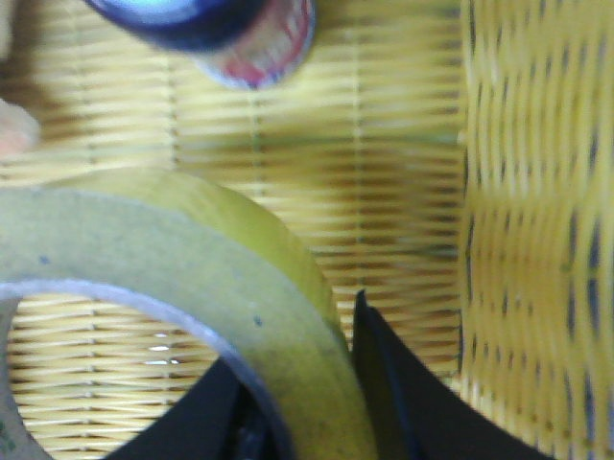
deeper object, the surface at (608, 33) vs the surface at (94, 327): the surface at (94, 327)
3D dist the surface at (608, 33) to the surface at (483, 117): 5.3 centimetres
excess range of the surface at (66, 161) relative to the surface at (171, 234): 11.7 centimetres
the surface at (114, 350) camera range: 19.5 centimetres
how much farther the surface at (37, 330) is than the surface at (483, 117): 3.2 centimetres
